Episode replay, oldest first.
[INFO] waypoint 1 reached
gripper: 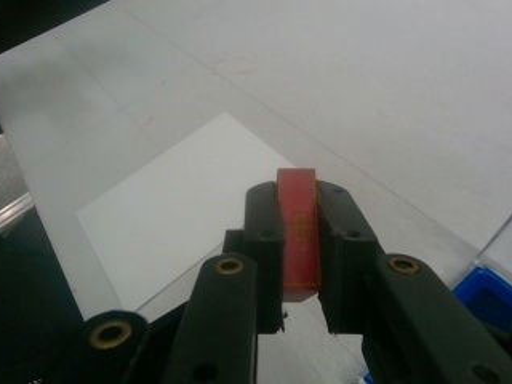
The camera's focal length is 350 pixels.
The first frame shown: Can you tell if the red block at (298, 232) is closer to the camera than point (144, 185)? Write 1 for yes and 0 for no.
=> 1
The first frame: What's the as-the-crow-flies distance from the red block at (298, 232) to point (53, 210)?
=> 254 millimeters
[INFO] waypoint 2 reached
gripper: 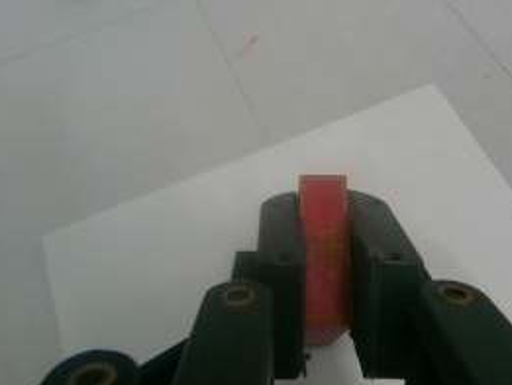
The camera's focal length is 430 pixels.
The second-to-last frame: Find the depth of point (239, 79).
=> 329 millimeters
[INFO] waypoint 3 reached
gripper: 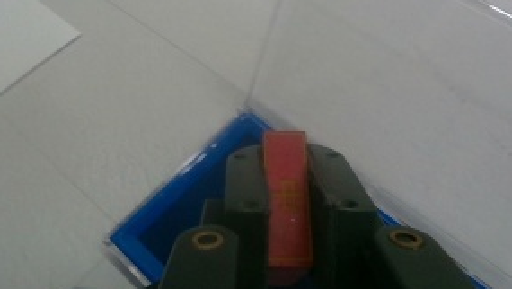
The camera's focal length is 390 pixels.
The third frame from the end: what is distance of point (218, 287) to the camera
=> 65 millimeters
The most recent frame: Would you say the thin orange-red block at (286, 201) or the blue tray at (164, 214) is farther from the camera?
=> The blue tray
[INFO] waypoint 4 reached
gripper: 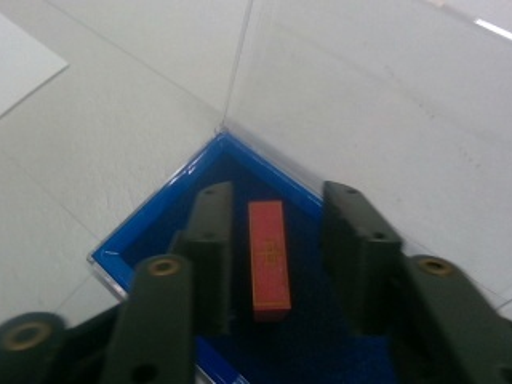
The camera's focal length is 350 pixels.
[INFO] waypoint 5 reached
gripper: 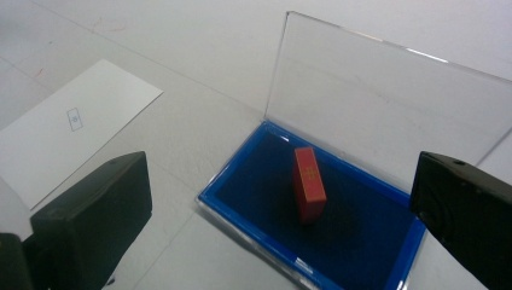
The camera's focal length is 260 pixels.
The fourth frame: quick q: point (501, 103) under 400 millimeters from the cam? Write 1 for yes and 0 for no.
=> 1
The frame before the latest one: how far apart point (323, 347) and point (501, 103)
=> 169 millimeters
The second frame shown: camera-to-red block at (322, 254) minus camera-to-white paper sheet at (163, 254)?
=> -46 millimeters
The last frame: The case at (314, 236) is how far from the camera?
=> 164 millimeters
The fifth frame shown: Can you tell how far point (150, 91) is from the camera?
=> 268 millimeters
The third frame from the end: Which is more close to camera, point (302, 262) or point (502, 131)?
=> Point (302, 262)
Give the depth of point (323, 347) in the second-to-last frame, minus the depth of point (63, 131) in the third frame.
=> -67 millimeters
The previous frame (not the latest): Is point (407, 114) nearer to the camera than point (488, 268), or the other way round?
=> Point (488, 268)
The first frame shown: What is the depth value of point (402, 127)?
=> 254 millimeters
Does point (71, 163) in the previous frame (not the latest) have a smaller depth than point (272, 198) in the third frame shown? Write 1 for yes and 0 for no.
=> 0
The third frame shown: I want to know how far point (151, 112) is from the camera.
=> 202 millimeters
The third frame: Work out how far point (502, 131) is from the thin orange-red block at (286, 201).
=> 157 millimeters
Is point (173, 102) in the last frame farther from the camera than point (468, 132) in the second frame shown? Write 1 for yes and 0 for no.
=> 1
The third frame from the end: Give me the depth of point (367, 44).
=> 224 millimeters
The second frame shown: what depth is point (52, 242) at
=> 145 millimeters
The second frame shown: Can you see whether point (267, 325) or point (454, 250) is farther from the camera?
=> Point (454, 250)
